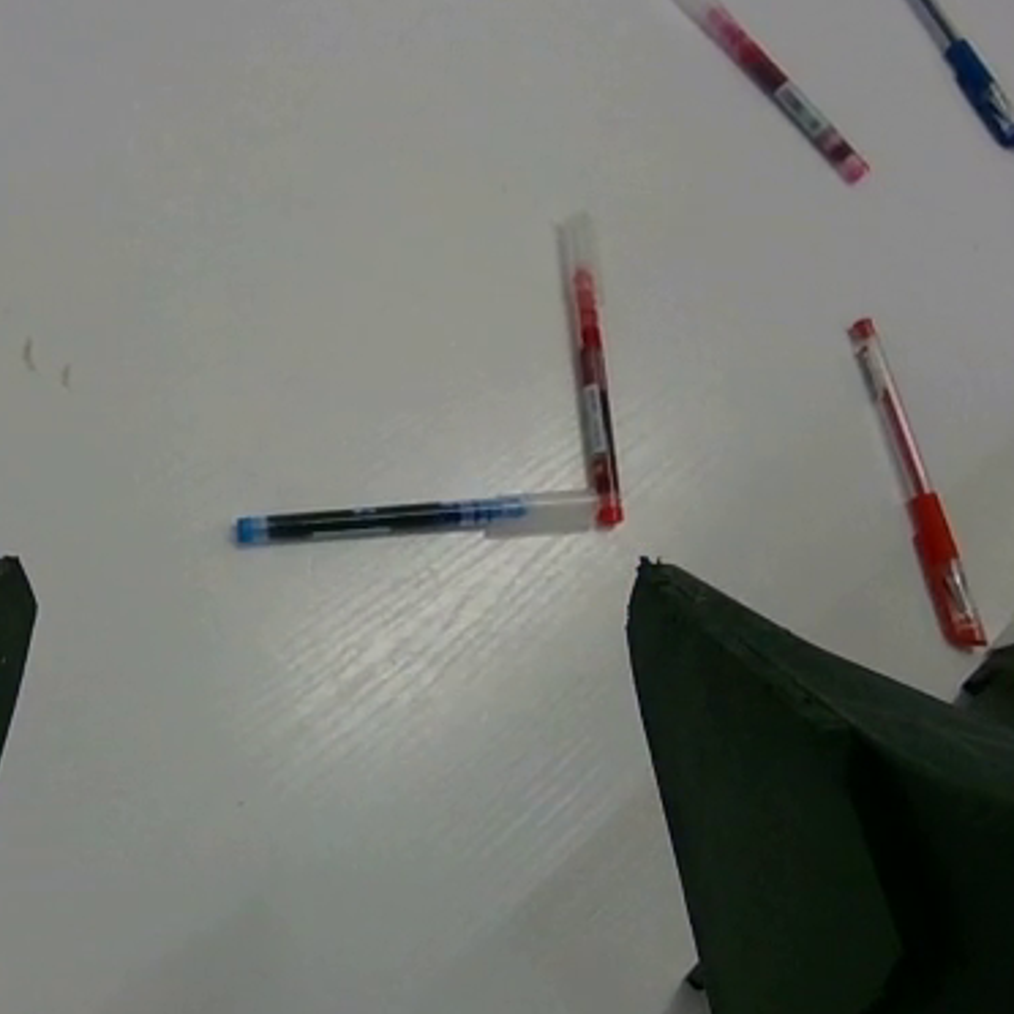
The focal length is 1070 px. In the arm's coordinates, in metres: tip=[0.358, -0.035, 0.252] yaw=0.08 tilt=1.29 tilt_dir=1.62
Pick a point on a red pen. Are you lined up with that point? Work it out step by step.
Red pen: pixel (936, 543)
Spot straight below the gripper: (276, 791)
Offset right in the image ≈ 0.272 m
Offset up in the image ≈ 0.100 m
Image right, in the arm's axes = (cos(yaw), sin(yaw)) = (cos(0.08), sin(0.08)) = (0.997, 0.080)
Image up, in the arm's axes = (-sin(yaw), cos(yaw)) = (-0.080, 0.997)
Move = offset right × image right + offset up × image up = 0.272 × (0.997, 0.080) + 0.100 × (-0.080, 0.997) = (0.263, 0.121) m
Goal = tip + move = (0.358, -0.035) + (0.263, 0.121) = (0.621, 0.086) m
Distance to move = √(0.263² + 0.121²) = 0.289 m
Lined up (within 0.02 m)? 0.289 ≥ 0.02, so no
